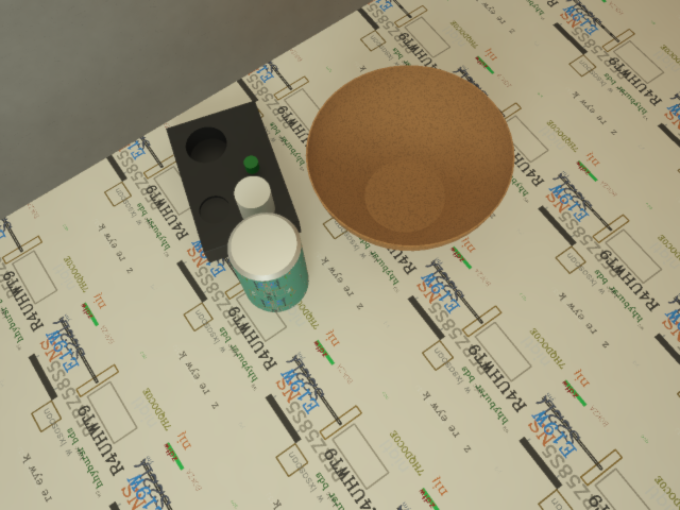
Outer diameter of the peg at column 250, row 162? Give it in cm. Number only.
1.6
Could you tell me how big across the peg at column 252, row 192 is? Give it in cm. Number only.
3.9
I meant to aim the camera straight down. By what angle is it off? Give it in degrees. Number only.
22
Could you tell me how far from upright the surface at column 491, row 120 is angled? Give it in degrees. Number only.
17
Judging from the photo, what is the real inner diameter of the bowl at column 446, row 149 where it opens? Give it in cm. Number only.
21.5
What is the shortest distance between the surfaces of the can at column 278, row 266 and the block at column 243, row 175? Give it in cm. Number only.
1.2
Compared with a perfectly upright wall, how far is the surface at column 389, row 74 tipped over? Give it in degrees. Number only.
12
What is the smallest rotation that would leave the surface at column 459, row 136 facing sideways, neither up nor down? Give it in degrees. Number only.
34
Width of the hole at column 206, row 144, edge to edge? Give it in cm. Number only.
4.9
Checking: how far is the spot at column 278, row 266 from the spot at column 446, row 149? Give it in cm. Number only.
26.6
